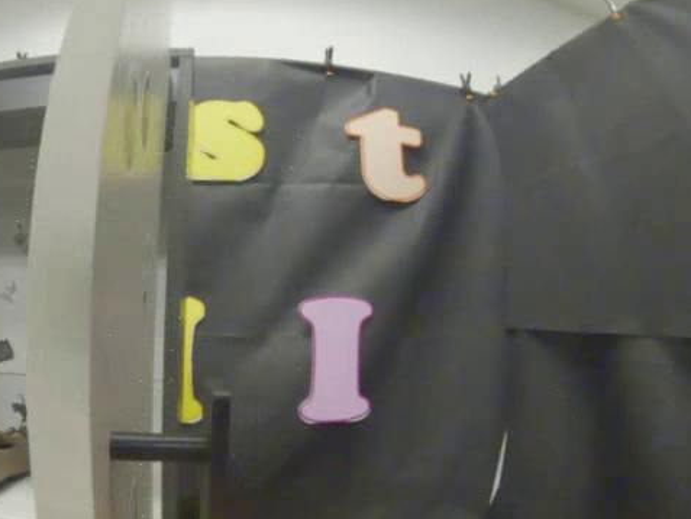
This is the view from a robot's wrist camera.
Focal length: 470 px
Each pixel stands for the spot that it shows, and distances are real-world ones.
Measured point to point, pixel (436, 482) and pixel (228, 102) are 1.13 meters apart.
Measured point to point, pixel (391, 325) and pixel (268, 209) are 0.39 meters apart.
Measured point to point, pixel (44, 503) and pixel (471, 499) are 1.19 meters apart.
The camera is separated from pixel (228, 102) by 1.05 meters.
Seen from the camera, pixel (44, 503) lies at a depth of 0.08 meters.
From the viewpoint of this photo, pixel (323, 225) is 1.04 meters away.
